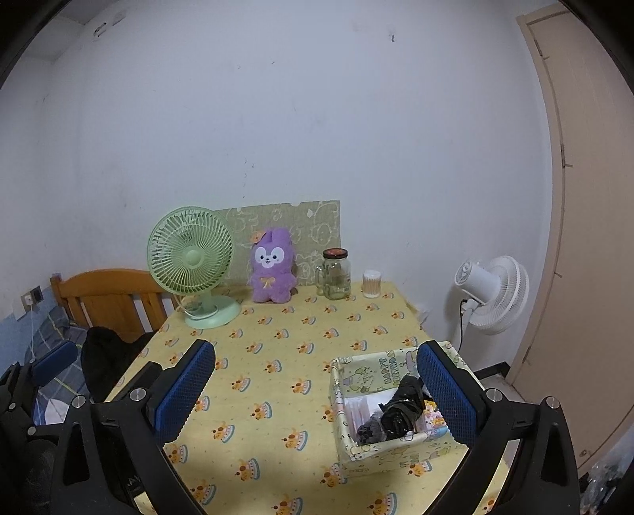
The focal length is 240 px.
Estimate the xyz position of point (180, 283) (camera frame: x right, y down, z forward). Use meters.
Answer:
(-0.313, 0.025, 0.506)

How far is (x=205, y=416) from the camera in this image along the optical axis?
13.24 inches

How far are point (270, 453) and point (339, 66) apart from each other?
98.0 cm

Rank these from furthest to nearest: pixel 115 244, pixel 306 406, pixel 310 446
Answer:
pixel 115 244 > pixel 306 406 > pixel 310 446

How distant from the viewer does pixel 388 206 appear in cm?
74.9

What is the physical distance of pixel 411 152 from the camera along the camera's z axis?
0.686 m

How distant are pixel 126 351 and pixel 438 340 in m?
1.353

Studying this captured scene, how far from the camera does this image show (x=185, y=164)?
0.664 metres

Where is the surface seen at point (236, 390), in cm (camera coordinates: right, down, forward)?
(-14.7, 21.9, 40.1)

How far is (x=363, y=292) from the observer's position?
73.8 centimetres

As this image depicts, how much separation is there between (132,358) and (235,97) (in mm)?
1059

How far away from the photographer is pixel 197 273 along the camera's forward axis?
51.4 centimetres

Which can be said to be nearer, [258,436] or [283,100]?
[258,436]

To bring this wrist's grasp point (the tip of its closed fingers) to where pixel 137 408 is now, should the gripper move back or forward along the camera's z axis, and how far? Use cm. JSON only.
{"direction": "back", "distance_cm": 7.4}

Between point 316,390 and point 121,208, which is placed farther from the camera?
point 121,208

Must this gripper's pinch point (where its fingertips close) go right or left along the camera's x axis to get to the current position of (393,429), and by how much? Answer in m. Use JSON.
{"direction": "right", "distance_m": 0.085}

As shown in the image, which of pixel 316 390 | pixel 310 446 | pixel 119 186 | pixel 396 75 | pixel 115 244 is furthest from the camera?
pixel 115 244

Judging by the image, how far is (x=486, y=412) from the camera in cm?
5.7

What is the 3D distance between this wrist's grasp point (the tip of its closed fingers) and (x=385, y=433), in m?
0.194

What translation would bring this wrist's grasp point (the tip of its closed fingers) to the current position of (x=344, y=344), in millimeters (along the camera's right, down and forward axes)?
(63, 120, 393)

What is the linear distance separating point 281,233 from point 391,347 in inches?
18.01

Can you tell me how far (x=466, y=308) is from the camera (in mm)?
722

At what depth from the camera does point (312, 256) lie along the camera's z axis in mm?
801

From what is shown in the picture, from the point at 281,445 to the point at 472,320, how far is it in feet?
2.438

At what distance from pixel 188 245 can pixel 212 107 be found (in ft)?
1.602

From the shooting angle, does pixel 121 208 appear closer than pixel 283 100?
No

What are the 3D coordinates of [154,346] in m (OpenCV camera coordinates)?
(-0.415, 0.189, 0.510)
